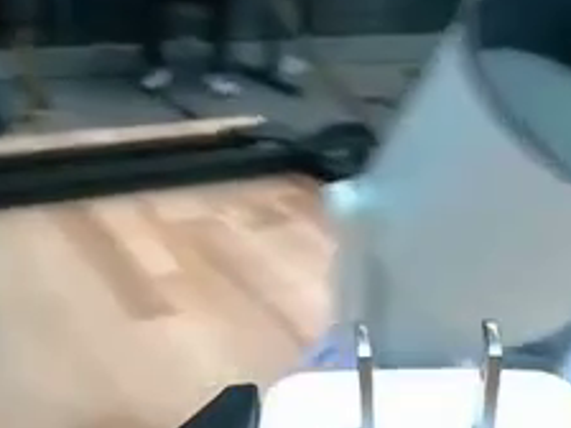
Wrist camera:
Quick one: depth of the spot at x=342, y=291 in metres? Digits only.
0.342
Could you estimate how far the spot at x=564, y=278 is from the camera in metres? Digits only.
0.279
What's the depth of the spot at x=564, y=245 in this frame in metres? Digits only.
0.263
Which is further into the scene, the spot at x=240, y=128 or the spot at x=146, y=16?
spot at x=146, y=16
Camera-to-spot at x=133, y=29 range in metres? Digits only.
4.089
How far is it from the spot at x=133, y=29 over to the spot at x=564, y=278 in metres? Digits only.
3.993
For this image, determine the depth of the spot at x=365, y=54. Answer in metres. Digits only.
4.524
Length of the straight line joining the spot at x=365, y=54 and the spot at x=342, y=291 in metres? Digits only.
4.293
